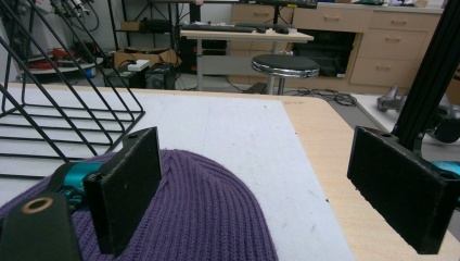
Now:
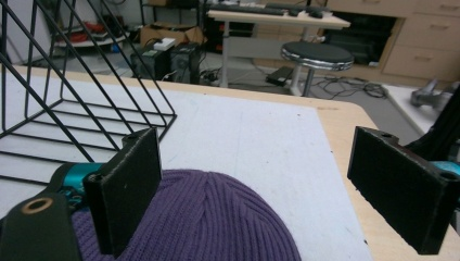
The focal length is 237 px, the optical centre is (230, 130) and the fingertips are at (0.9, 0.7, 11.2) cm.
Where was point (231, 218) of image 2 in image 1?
[193, 183]
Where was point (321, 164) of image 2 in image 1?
[286, 143]
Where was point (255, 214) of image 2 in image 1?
[218, 179]
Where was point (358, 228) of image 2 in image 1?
[320, 191]
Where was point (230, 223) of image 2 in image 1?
[192, 187]
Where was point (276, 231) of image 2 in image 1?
[238, 190]
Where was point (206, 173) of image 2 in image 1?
[171, 150]
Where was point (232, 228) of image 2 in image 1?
[194, 191]
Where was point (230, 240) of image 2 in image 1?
[192, 200]
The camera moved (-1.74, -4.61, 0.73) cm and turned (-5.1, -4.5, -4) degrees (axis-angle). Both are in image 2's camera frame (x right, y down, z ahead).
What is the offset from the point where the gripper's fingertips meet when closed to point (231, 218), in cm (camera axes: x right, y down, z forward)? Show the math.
In image 1: (193, 183)
Lens distortion: small
With the camera's turn undone = (193, 183) rotated by (5.1, 4.5, 4) degrees = (210, 159)
Parallax in y = 159 − 218 = -59 px
Pixels from centre = 159 − 130 = 29 px
Depth = (focal length × move down − pixels from centre × move ahead) / parallax = (237 × (-4.61) − 29 × 0.73) / (-59) = (-1092.57 − 21.17) / (-59) = -1113.74 / (-59) = 18.9 cm
Right of the camera = (x − centre x) × depth / focal length = (231 − 230) × 18.9 / 237 = 0.1 cm
Down from the camera = (y − centre y) × depth / focal length = (218 − 130) × 18.9 / 237 = 7.0 cm
From the fingertips = (right, down, depth) − fingertips = (0.1, 7.0, 18.9) − (0.9, 0.7, 11.2) = (-0.8, 6.3, 7.7) cm
Would the fingertips close on that exact spot? no
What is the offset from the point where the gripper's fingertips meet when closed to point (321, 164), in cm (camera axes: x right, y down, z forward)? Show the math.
In image 1: (286, 143)
Lens distortion: small
With the camera's turn undone = (286, 143) rotated by (5.1, 4.5, 4) degrees = (306, 127)
Parallax in y = 127 − 164 = -37 px
Pixels from centre = 127 − 130 = -3 px
Depth = (focal length × move down − pixels from centre × move ahead) / parallax = (237 × (-4.61) − (-3) × 0.73) / (-37) = (-1092.57 − (-2.19)) / (-37) = -1090.38 / (-37) = 29.5 cm
Right of the camera ≈ 11.5 cm
Down from the camera ≈ 4.3 cm
From the fingertips = (right, down, depth) − fingertips = (11.5, 4.3, 29.5) − (0.9, 0.7, 11.2) = (10.6, 3.6, 18.3) cm
Would the fingertips close on that exact spot? no
